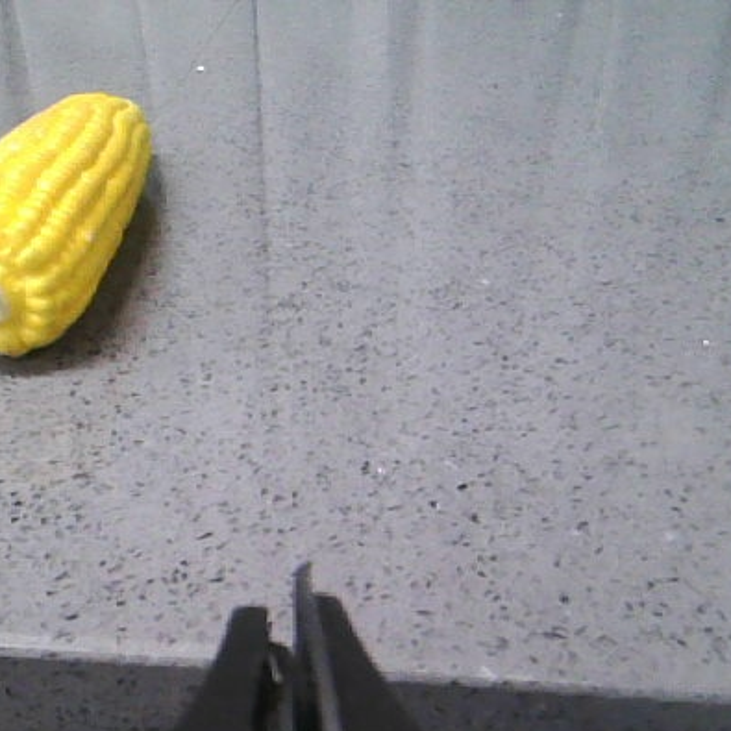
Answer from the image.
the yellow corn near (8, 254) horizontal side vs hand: left
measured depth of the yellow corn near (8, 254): 9.7 in
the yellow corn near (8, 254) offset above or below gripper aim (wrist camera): up 1.1 in
